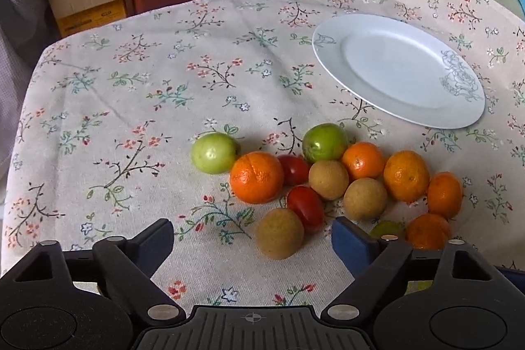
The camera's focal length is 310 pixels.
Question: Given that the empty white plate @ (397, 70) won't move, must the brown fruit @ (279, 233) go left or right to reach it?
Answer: right

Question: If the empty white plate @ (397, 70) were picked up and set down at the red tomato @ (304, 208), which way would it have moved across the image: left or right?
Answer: left

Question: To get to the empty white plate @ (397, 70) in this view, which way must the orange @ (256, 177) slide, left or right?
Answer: right

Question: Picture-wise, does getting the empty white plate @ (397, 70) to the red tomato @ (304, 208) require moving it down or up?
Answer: down

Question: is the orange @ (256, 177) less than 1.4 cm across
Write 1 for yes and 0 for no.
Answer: 0

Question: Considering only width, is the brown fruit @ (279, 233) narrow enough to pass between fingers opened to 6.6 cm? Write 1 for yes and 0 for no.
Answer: 1

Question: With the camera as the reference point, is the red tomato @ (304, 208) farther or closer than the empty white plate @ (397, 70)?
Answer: closer

